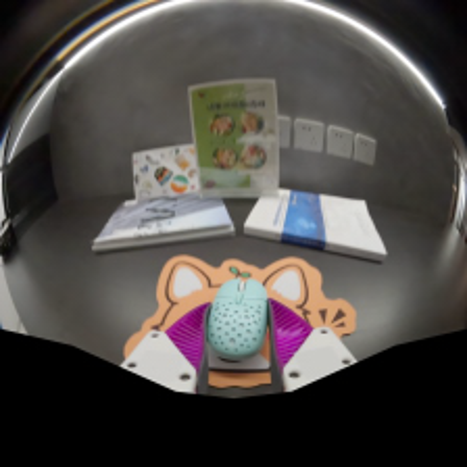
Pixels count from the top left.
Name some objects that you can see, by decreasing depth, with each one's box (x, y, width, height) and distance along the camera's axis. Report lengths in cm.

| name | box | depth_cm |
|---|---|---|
| white patterned card | [133, 144, 65, 56] | 49.3 |
| white wall socket | [294, 119, 31, 33] | 43.4 |
| white wall socket | [277, 115, 15, 33] | 42.7 |
| white wall socket | [327, 125, 27, 33] | 42.5 |
| white wall socket | [354, 133, 23, 32] | 41.2 |
| green menu sign | [188, 79, 91, 119] | 37.9 |
| white book | [92, 194, 144, 58] | 36.5 |
| white book | [244, 190, 144, 71] | 34.1 |
| orange cat-shaped mouse pad | [123, 256, 234, 132] | 24.1 |

